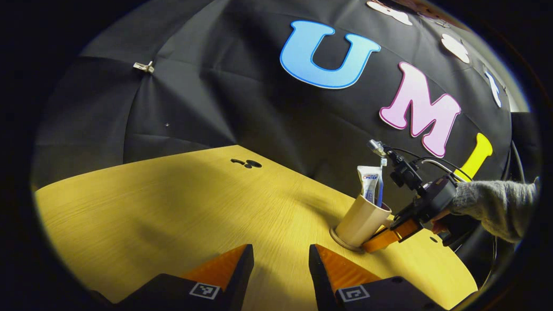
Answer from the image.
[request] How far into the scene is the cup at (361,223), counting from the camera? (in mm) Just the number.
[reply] 258
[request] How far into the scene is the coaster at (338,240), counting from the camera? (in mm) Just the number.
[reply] 268
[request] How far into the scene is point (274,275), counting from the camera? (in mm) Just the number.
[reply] 149
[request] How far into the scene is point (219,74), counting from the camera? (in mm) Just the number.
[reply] 572
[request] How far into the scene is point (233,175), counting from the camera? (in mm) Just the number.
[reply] 406
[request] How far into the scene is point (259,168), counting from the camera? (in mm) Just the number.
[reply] 537
